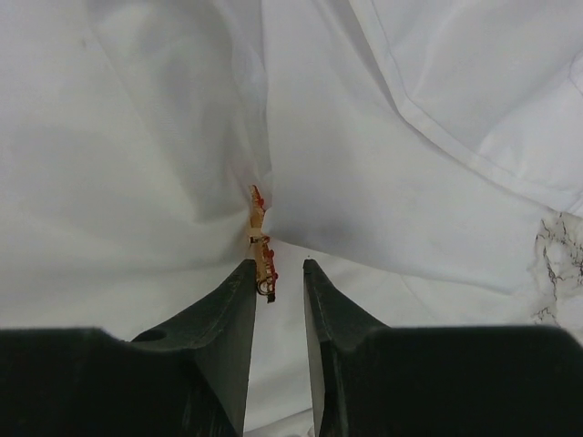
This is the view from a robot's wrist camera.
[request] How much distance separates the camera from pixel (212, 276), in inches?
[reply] About 6.5 in from the camera.
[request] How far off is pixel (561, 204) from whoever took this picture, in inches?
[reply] The camera is 8.1 in from pixel (561, 204).
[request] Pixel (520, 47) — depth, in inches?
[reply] 6.3 in from the camera.
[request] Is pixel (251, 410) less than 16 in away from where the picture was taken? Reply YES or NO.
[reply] YES.
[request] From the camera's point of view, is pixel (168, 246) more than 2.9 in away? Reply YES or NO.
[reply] YES.
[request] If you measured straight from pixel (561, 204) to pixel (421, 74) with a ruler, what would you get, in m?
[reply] Roughly 0.126 m.
